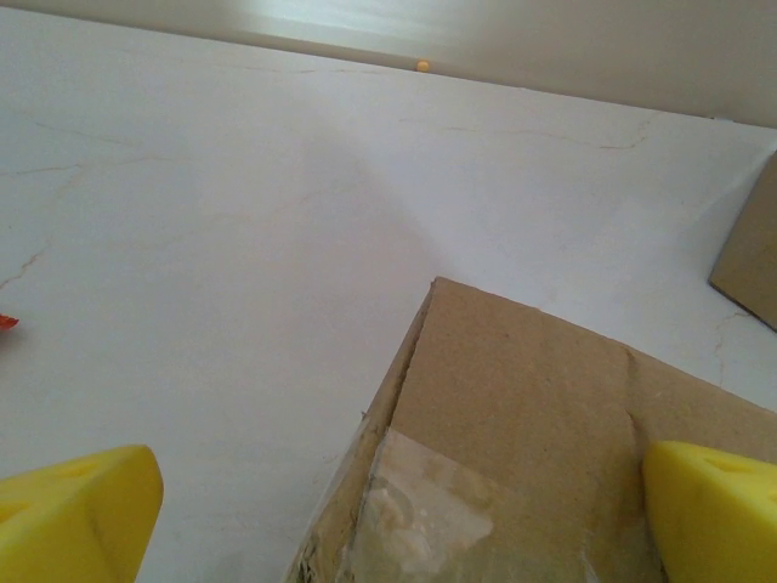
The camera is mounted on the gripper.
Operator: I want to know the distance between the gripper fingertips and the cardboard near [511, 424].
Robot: 0.024 m
